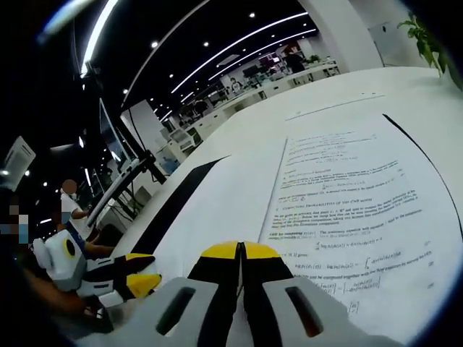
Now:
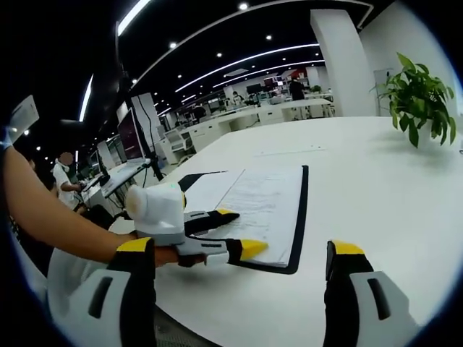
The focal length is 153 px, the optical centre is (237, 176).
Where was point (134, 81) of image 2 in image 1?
[125, 91]
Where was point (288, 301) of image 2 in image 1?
out of view
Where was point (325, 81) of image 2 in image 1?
[320, 50]
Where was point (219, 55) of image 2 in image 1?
[206, 44]
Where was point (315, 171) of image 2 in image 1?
[401, 119]
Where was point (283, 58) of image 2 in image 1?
[273, 35]
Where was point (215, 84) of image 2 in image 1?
[211, 77]
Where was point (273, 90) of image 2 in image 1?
[270, 69]
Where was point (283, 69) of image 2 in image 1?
[275, 47]
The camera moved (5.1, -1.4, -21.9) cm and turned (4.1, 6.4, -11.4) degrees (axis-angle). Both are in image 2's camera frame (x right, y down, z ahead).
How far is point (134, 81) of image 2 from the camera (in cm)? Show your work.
In image 1: (125, 91)
Lens distortion: too large to triangulate
Depth ≈ 276.5 cm
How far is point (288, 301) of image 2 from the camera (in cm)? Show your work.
In image 1: out of view, so can't triangulate
Depth ≈ 13.7 cm
